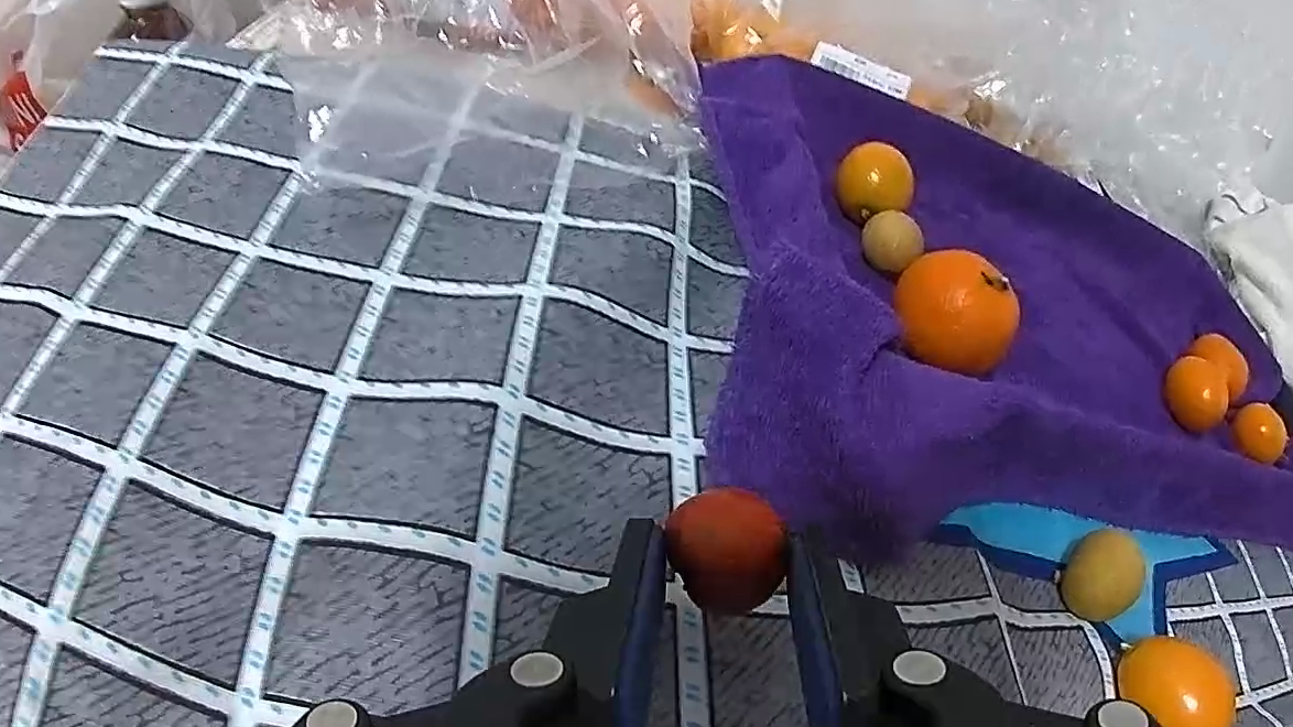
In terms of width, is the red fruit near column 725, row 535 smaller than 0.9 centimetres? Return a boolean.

False

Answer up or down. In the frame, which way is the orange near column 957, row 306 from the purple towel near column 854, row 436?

Up.

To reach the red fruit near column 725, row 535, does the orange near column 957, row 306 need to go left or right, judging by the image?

Left.

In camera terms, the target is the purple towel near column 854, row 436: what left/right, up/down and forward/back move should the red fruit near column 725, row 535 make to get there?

2.8 centimetres to the right, 1.4 centimetres up, 3.4 centimetres forward.

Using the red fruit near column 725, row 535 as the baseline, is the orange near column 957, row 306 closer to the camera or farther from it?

Farther.

